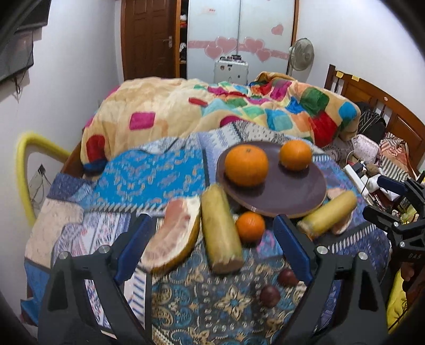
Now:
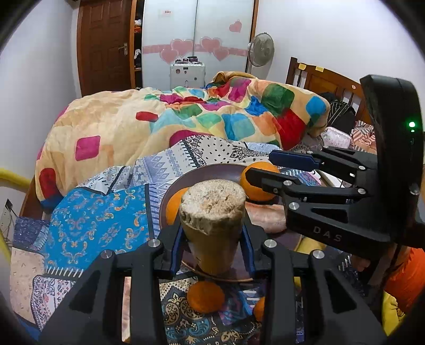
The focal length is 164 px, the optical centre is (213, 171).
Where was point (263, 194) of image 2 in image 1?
[297, 164]
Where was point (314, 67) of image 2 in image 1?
[350, 76]
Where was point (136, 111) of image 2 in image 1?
[188, 96]
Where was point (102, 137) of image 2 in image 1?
[157, 113]
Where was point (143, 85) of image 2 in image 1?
[187, 77]
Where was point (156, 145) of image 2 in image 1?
[208, 125]
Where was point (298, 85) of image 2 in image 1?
[335, 92]
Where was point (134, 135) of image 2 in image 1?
[187, 115]
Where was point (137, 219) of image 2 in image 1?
[195, 170]
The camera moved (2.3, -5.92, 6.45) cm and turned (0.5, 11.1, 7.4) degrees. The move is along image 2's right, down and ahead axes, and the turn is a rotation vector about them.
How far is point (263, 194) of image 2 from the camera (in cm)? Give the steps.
Match in image 1: (297, 164)
Lens distortion: too large to triangulate
Estimated depth ≈ 21.4 cm
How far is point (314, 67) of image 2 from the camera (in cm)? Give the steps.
Match in image 1: (350, 76)
Lens distortion: too large to triangulate
Estimated depth ≈ 103.6 cm
